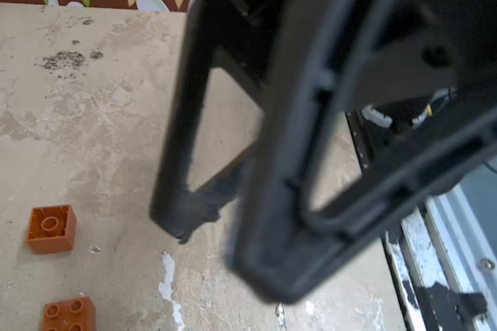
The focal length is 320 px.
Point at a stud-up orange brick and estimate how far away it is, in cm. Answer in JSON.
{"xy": [68, 318], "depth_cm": 22.5}
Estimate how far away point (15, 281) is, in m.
0.261
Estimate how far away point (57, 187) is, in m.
0.318
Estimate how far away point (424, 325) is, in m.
0.247
